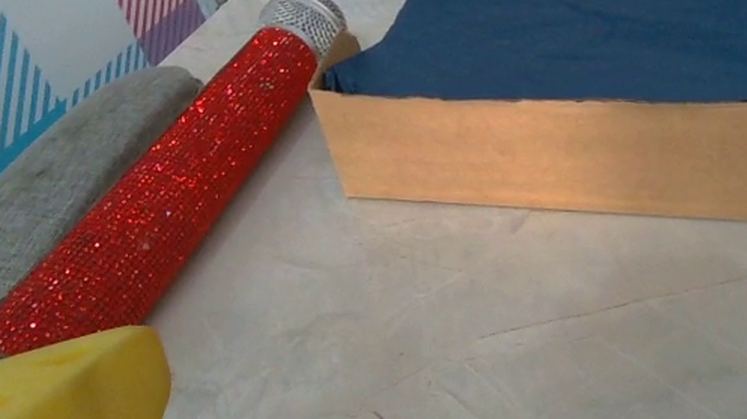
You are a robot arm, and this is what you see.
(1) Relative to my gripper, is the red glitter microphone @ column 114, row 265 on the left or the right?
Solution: left
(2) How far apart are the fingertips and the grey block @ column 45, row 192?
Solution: about 21.6 centimetres
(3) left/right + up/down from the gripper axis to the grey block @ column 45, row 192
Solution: 16.4 centimetres left, 5.0 centimetres down
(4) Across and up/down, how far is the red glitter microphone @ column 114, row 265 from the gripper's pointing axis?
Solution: 11.8 centimetres left, 5.6 centimetres down
